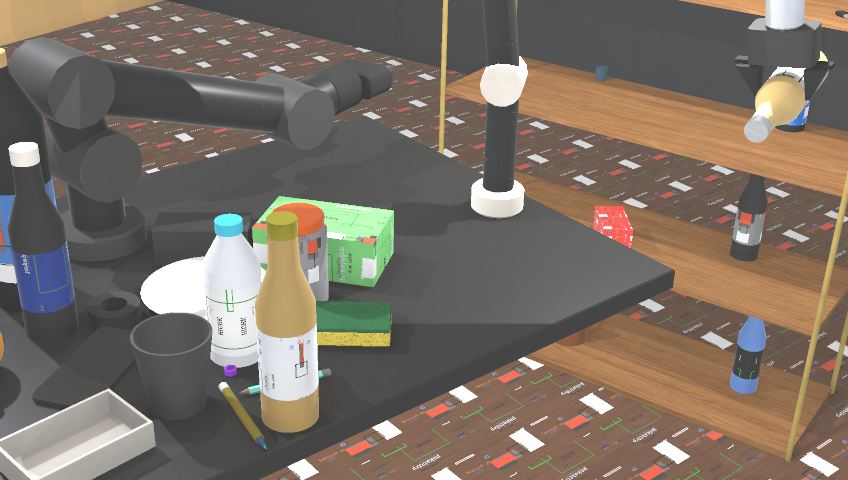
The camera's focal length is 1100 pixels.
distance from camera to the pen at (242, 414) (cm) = 113.5
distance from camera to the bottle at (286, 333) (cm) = 106.9
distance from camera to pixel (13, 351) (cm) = 124.6
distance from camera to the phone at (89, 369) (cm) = 120.3
